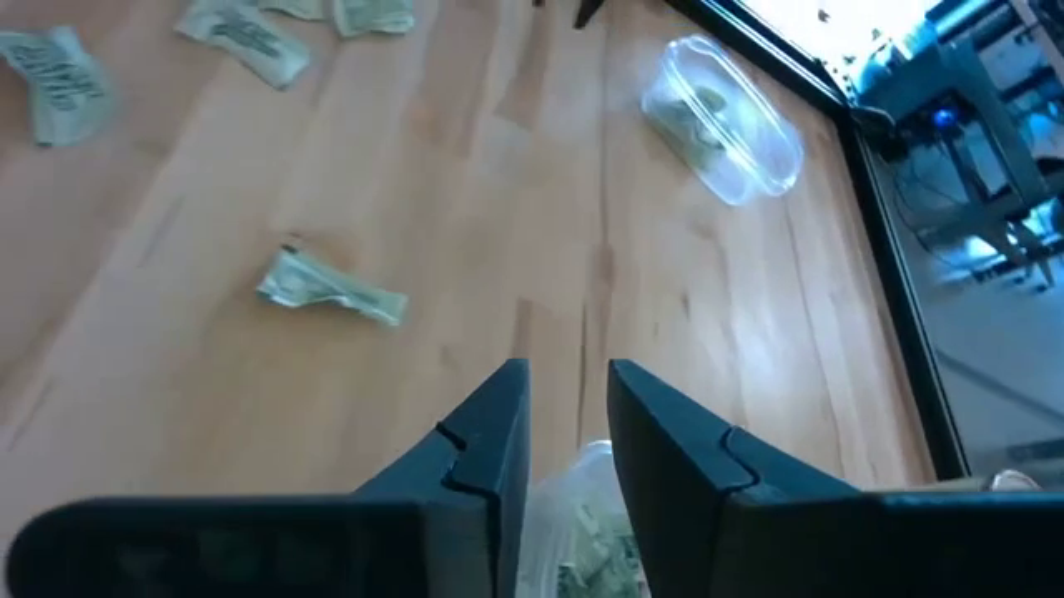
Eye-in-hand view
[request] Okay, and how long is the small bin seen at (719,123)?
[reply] 0.140 m
